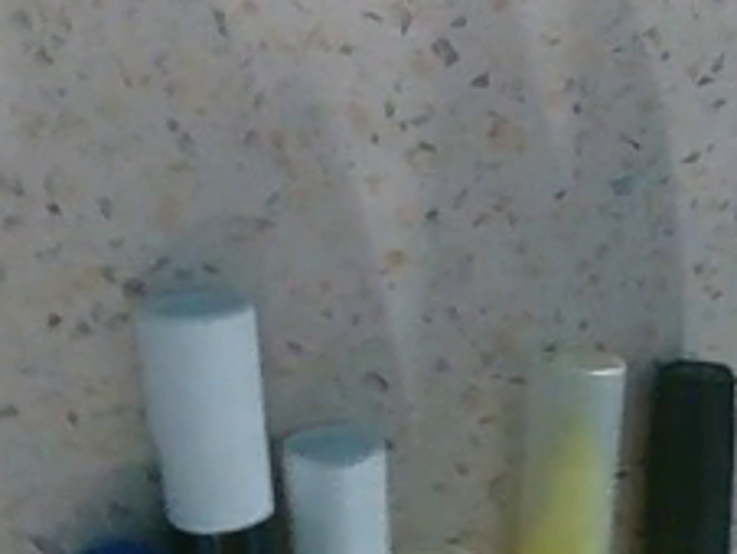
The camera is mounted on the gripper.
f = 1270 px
Q1. To keep the black cap at x=692, y=425 from colliding with the pale stubby cap at x=200, y=347, which sideways direction in the image should it not be moved, right or left?
A1. left

Q2. In photo terms, if a rope tied to the pale stubby cap at x=200, y=347 is pulled rightwards, does the pale stubby cap at x=200, y=347 move toward the centre or away from the centre?
A2. toward the centre

